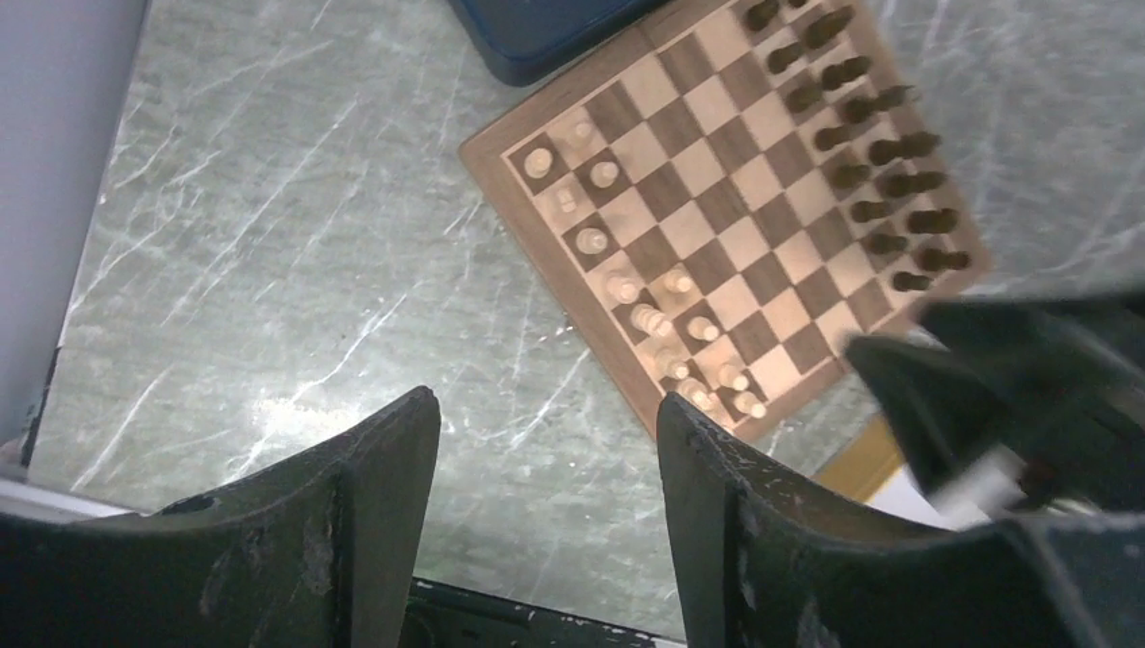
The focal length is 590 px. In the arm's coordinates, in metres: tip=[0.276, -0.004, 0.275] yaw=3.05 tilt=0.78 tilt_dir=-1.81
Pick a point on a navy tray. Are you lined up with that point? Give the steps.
Navy tray: at (531, 34)
Spot straight below the gripper: (508, 307)
Gap right in the picture ≈ 0.011 m
Gap up in the picture ≈ 0.167 m
Picture right, in the arm's axes = (cos(yaw), sin(yaw)) = (cos(3.05), sin(3.05)) = (-0.996, 0.091)
Picture up, in the arm's axes = (-sin(yaw), cos(yaw)) = (-0.091, -0.996)
Move = gap right * picture right + gap up * picture up = 0.011 * (-0.996, 0.091) + 0.167 * (-0.091, -0.996) = (-0.026, -0.165) m
Target = tip + move = (0.276, -0.004) + (-0.026, -0.165) = (0.250, -0.169) m
Length of the move = sqrt((-0.026)^2 + (-0.165)^2) = 0.167 m
Lined up (within 0.02 m)? 0.167 >= 0.02, so no
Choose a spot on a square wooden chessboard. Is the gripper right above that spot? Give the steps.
Square wooden chessboard: at (654, 172)
Spot straight below the gripper: (508, 307)
Gap right in the picture ≈ 0.096 m
Gap up in the picture ≈ 0.093 m
Picture right, in the arm's axes = (cos(yaw), sin(yaw)) = (cos(3.05), sin(3.05)) = (-0.996, 0.091)
Picture up, in the arm's axes = (-sin(yaw), cos(yaw)) = (-0.091, -0.996)
Move = gap right * picture right + gap up * picture up = 0.096 * (-0.996, 0.091) + 0.093 * (-0.091, -0.996) = (-0.104, -0.084) m
Target = tip + move = (0.276, -0.004) + (-0.104, -0.084) = (0.172, -0.088) m
Length of the move = sqrt((-0.104)^2 + (-0.084)^2) = 0.134 m
Lined up (within 0.02 m)? 0.134 >= 0.02, so no
